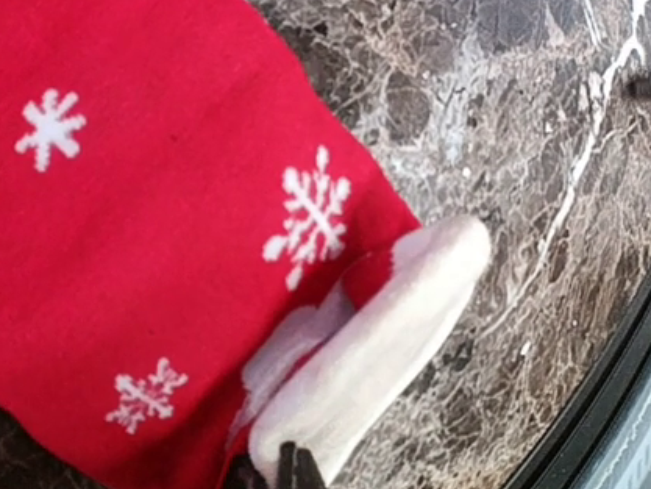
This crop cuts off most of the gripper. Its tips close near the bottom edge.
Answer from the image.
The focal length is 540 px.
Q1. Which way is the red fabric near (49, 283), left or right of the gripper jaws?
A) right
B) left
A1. B) left

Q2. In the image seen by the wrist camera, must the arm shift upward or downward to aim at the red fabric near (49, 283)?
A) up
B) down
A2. A) up

